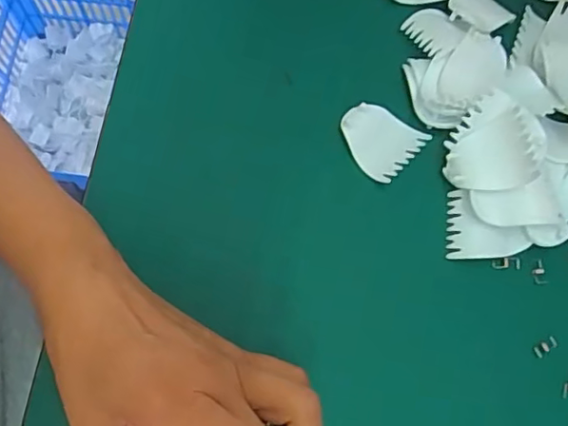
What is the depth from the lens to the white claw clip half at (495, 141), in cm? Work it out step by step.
Edge pixels: (444, 142), (546, 142)
True size across the line of sight ≈ 5.5 cm
Size in pixels = 546 − 444 = 102 px
Focal length ≈ 570 px
Depth = focal length × true size / size in pixels = 570 × 5.5 / 102 = 30.7 cm
